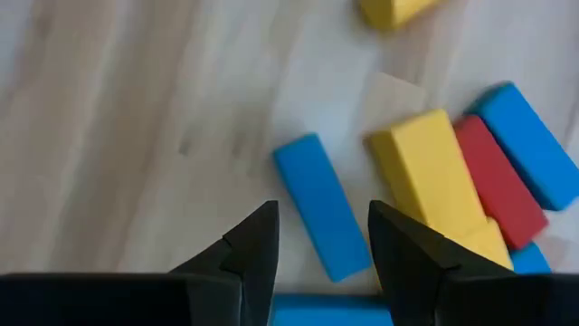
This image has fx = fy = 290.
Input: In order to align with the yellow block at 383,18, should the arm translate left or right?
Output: right
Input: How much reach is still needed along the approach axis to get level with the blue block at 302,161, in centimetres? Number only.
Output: 4.7
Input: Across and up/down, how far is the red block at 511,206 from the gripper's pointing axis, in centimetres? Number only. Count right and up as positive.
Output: (11.3, -2.5)
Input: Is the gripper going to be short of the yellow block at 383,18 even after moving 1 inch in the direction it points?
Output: Yep
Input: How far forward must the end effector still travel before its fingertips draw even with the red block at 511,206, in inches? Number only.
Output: 2.0
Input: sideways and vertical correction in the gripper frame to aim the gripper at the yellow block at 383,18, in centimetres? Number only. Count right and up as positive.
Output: (3.4, 7.3)
